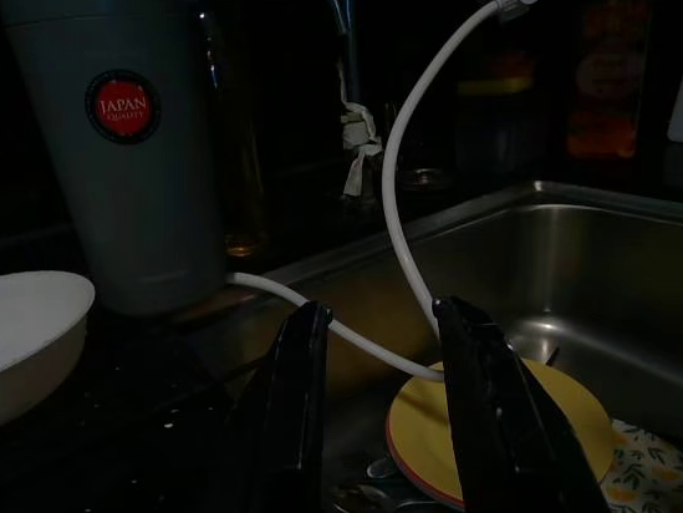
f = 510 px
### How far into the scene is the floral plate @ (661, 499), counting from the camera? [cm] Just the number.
44.4

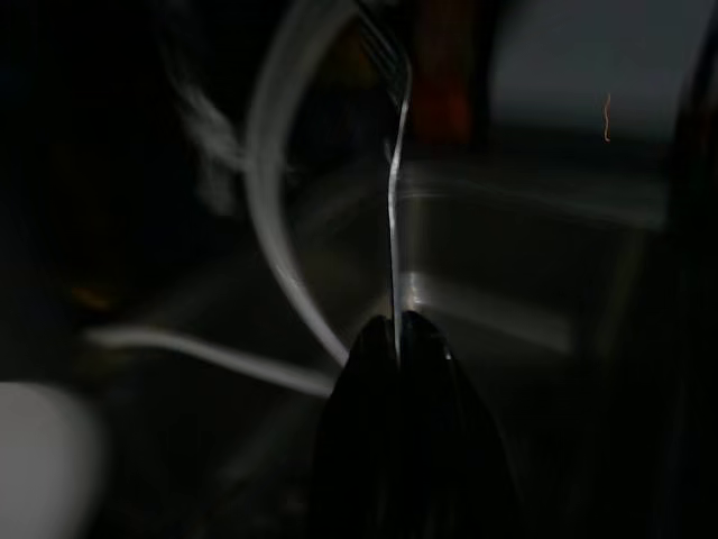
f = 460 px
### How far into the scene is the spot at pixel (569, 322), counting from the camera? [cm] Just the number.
53.7

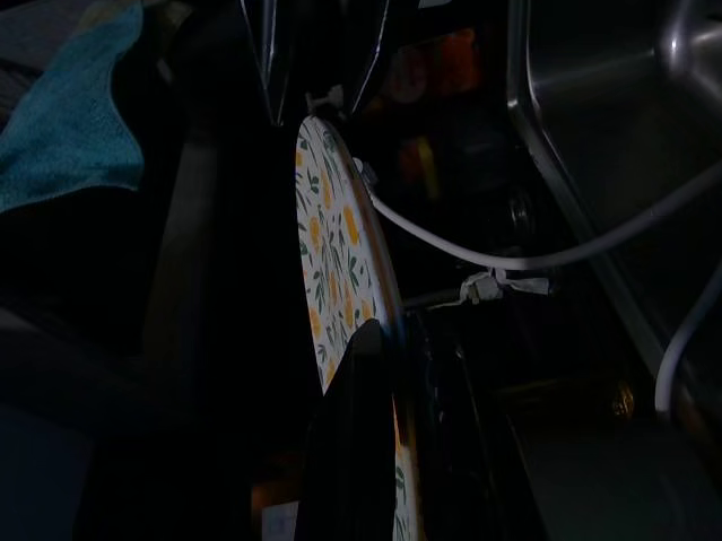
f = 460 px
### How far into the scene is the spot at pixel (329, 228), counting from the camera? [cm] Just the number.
16.8

